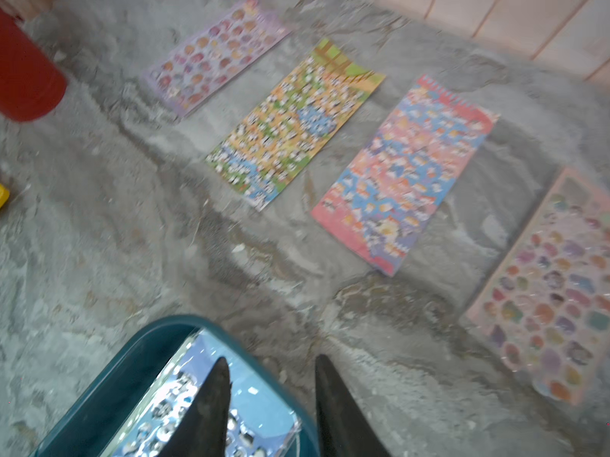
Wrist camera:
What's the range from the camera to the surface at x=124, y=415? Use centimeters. roughly 19.1 cm
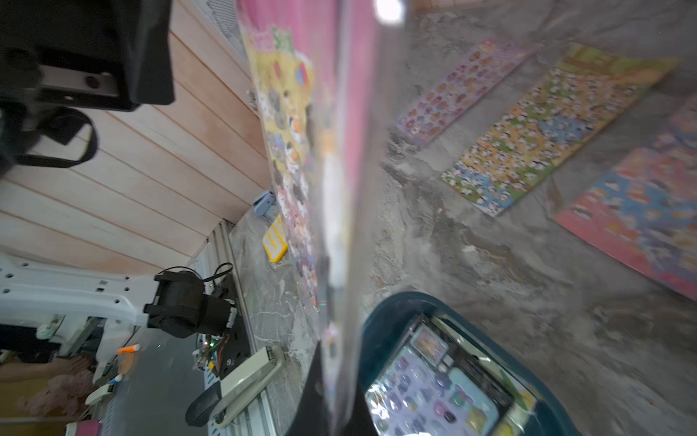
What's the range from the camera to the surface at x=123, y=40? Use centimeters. roughly 11.8 cm
